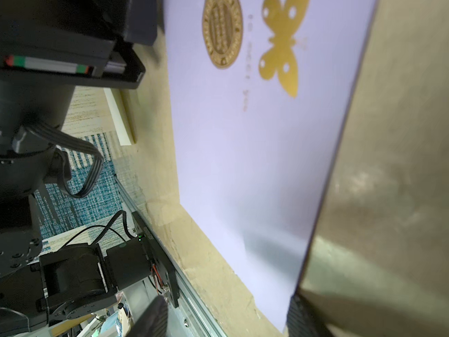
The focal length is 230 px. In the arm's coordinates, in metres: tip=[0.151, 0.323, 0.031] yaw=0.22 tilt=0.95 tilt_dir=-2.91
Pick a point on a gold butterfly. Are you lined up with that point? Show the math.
Gold butterfly: pixel (284, 17)
Where the gripper would land, going straight down: (272, 282)
Gap right in the picture: about -0.003 m
Gap up in the picture: about 0.096 m
Picture right, in the arm's axes = (cos(yaw), sin(yaw)) = (cos(0.22), sin(0.22)) = (0.976, 0.218)
Picture up, in the arm's axes = (-sin(yaw), cos(yaw)) = (-0.218, 0.976)
Move = gap right * picture right + gap up * picture up = -0.003 * (0.976, 0.218) + 0.096 * (-0.218, 0.976) = (-0.024, 0.093) m
New position = tip + move = (0.151, 0.323) + (-0.024, 0.093) = (0.127, 0.416) m
Distance to move = sqrt((-0.024)^2 + 0.093^2) = 0.096 m
Lined up (within 0.02 m)? 0.096 >= 0.02, so no
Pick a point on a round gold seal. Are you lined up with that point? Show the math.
Round gold seal: pixel (222, 12)
Where the gripper would land, going straight down: (272, 282)
Gap right in the picture: about -0.033 m
Gap up in the picture: about 0.100 m
Picture right, in the arm's axes = (cos(yaw), sin(yaw)) = (cos(0.22), sin(0.22)) = (0.976, 0.218)
Picture up, in the arm's axes = (-sin(yaw), cos(yaw)) = (-0.218, 0.976)
Move = gap right * picture right + gap up * picture up = -0.033 * (0.976, 0.218) + 0.100 * (-0.218, 0.976) = (-0.054, 0.090) m
New position = tip + move = (0.151, 0.323) + (-0.054, 0.090) = (0.097, 0.413) m
Distance to move = sqrt((-0.054)^2 + 0.090^2) = 0.105 m
Lined up (within 0.02 m)? 0.105 >= 0.02, so no
